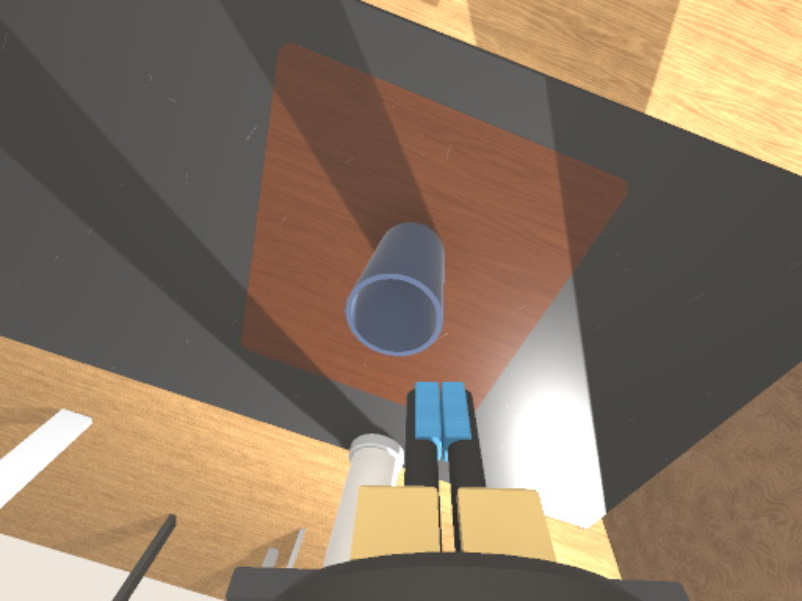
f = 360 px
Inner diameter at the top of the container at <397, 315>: 7.2 cm
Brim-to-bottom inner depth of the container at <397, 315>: 12.3 cm
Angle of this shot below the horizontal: 58°
